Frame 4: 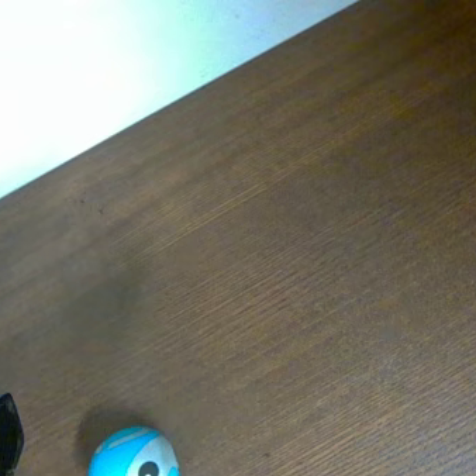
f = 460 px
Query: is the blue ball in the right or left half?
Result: left
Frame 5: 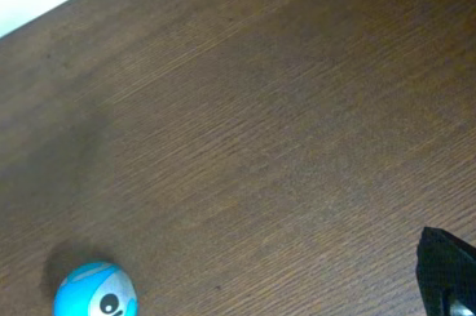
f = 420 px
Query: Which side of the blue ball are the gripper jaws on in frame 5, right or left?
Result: right
